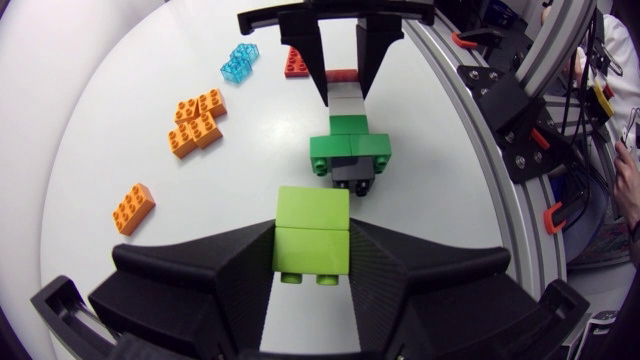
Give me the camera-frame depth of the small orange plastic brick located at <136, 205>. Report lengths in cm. 20.5
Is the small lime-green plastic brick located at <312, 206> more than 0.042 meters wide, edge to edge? no
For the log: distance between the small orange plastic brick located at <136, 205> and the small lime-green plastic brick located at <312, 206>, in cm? 23.0
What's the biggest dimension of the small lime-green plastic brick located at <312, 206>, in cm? 3.2
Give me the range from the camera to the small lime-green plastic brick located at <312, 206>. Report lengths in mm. 100
